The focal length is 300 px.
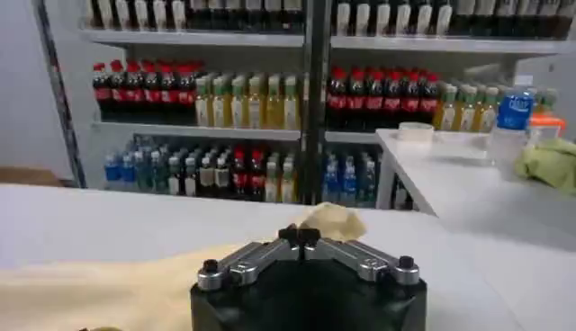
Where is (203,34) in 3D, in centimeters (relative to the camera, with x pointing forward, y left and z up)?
(109.1, 32.3, 50.2)

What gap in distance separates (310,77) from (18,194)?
84.4cm

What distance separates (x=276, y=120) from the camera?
120.9 centimetres

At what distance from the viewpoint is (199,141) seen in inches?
58.13

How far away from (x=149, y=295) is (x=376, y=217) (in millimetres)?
325

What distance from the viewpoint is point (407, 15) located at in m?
1.073

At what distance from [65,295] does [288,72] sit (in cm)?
133.4

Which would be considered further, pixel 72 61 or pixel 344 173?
pixel 72 61

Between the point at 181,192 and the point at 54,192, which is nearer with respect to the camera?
the point at 54,192

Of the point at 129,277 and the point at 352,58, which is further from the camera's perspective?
the point at 352,58

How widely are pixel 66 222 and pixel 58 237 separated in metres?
0.041

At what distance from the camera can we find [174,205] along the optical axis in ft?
1.551

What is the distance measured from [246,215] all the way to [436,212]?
30.8cm

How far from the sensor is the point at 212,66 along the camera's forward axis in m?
1.445

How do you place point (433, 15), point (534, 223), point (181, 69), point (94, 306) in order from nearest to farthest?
point (94, 306), point (534, 223), point (433, 15), point (181, 69)

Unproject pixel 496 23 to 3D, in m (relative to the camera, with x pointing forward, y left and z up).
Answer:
(1.083, -0.752, 0.541)

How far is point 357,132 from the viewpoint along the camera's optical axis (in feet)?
3.891

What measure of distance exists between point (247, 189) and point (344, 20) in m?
0.775

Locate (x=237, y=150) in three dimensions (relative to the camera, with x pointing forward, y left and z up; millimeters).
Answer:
(1299, 237, 89)

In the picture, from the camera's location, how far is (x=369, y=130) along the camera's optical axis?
3.912 feet

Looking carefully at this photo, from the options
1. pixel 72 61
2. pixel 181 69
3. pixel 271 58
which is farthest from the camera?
pixel 72 61

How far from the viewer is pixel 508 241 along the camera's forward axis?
41.1 cm

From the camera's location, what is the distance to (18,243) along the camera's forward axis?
371mm
